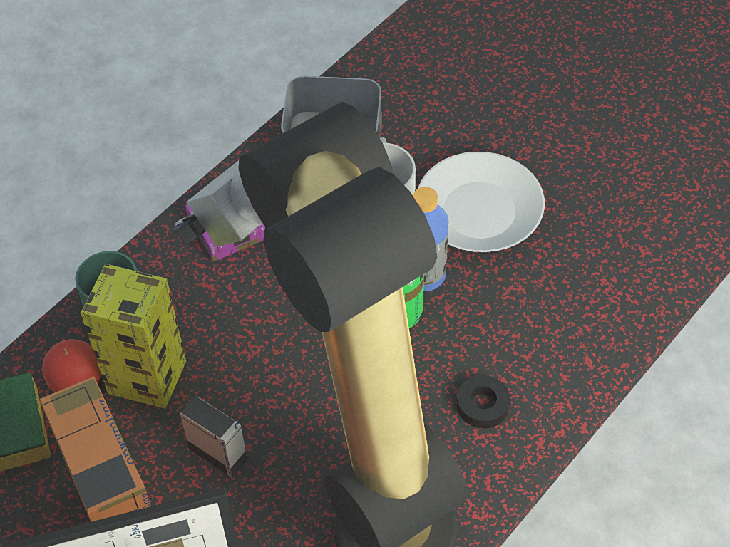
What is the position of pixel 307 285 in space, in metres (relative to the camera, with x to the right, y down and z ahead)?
(-0.050, 0.011, 1.202)

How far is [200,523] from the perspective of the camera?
3.816 ft

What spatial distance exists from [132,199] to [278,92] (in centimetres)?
41.3

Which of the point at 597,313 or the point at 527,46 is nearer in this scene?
the point at 597,313

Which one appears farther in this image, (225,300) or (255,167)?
(225,300)

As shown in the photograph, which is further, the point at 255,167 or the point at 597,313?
the point at 597,313

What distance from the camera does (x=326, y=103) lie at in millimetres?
1968

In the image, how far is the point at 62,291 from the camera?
8.893ft

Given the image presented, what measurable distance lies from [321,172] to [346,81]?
2.160ft

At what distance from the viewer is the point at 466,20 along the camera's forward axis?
82.35 inches

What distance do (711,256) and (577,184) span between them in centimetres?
20.9

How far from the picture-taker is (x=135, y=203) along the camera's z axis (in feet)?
9.305

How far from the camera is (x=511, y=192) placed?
1.889m

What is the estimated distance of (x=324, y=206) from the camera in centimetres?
120.9

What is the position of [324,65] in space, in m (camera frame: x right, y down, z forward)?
(-0.089, -0.461, 3.053)

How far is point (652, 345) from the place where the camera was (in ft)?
5.737

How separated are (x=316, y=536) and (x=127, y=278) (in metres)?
0.372

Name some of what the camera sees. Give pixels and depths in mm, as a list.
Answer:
- plate (486, 200): 1884 mm
